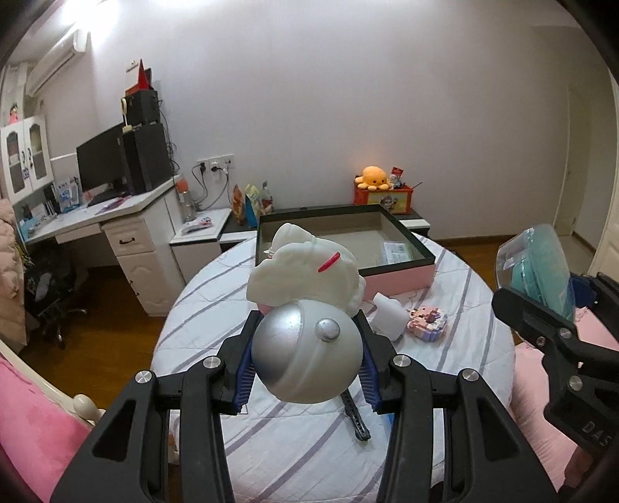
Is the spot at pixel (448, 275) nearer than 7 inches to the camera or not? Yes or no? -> no
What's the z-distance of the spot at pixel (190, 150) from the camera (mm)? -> approximately 1266 millimeters
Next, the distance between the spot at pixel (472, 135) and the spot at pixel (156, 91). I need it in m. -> approximately 2.133 meters
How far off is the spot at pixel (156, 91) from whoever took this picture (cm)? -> approximately 95.4 centimeters
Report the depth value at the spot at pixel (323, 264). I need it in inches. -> approximately 3.5 inches
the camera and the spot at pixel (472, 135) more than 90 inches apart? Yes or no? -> no
